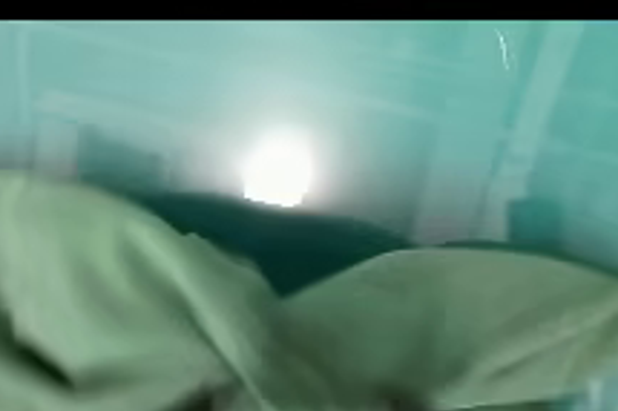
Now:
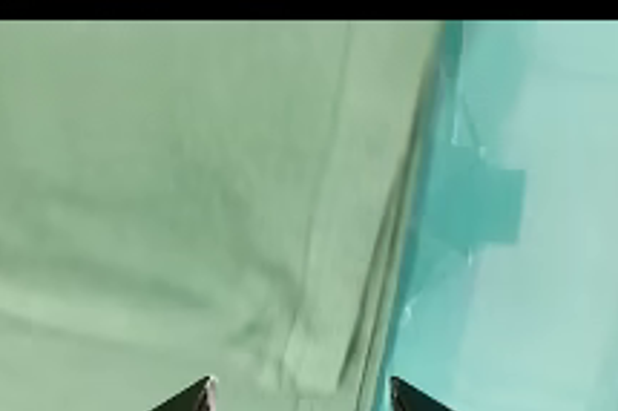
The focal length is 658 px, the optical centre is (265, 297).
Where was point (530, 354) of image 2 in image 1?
out of view
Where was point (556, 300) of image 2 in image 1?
out of view
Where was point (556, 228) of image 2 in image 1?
out of view
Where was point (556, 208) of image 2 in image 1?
out of view
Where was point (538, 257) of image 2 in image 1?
out of view
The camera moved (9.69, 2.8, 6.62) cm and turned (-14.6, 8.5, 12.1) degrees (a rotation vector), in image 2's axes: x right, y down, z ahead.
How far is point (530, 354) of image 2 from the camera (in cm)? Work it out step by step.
In image 1: out of view, so can't triangulate
Depth: about 25.8 cm
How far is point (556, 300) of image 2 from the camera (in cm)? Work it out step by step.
In image 1: out of view, so can't triangulate
Depth: about 24.7 cm
